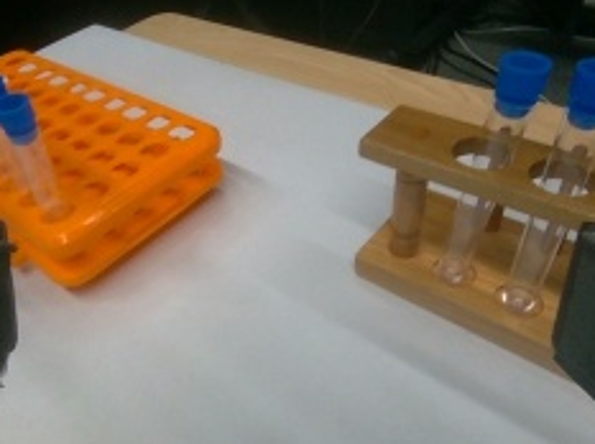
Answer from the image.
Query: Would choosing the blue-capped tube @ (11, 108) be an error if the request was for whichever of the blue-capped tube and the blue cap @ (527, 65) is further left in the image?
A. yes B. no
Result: B
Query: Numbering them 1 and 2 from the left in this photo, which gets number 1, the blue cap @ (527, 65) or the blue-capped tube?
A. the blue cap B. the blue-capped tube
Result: B
